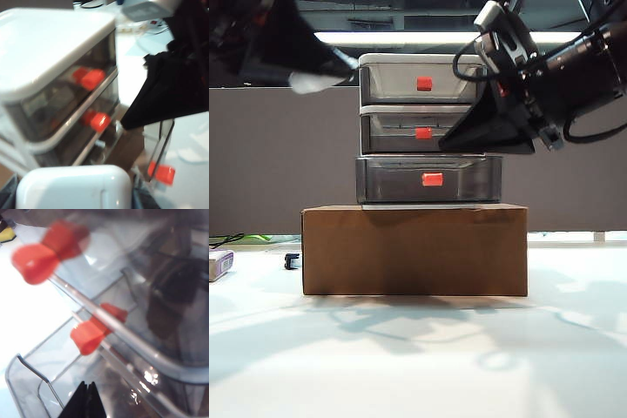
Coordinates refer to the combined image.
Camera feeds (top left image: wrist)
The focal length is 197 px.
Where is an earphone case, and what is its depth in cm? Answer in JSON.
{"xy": [75, 188], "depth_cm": 8.6}
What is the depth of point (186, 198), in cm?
28.8
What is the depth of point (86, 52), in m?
0.161
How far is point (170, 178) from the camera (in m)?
0.194
